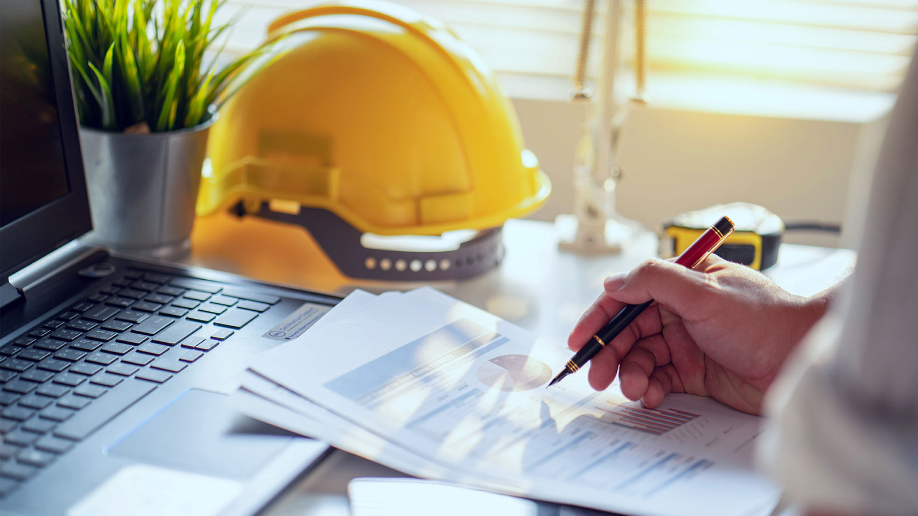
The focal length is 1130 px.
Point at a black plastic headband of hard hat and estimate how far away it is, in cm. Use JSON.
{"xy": [388, 259], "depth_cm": 76.5}
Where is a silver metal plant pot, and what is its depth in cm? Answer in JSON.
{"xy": [144, 189], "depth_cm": 75.3}
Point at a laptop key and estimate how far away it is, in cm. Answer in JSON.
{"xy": [103, 410], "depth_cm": 55.7}
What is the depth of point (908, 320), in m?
0.384
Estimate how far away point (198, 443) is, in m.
0.542
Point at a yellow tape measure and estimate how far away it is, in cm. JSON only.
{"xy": [737, 244], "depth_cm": 77.3}
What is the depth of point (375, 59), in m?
0.758
